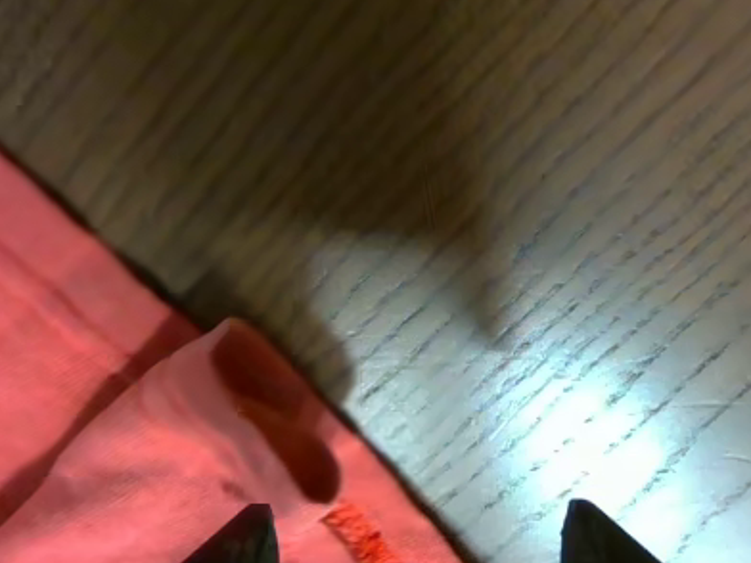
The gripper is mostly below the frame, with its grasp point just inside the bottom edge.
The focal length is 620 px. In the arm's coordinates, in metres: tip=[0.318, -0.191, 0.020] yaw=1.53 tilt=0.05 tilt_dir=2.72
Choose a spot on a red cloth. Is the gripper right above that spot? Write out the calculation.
Red cloth: at (27, 473)
Going straight down, the gripper lands at: (413, 437)
Gap right in the picture ≈ -0.080 m
Gap up in the picture ≈ -0.009 m
Picture right, in the arm's axes = (cos(yaw), sin(yaw)) = (cos(1.53), sin(1.53)) = (0.041, 0.999)
Picture up, in the arm's axes = (-sin(yaw), cos(yaw)) = (-0.999, 0.041)
Move = gap right × picture right + gap up × picture up = -0.080 × (0.041, 0.999) + (-0.009) × (-0.999, 0.041) = (0.006, -0.080) m
Target = tip + move = (0.318, -0.191) + (0.006, -0.080) = (0.324, -0.271) m
Distance to move = √(0.006² + (-0.080)²) = 0.080 m
Lined up (within 0.02 m)? 0.080 ≥ 0.02, so no
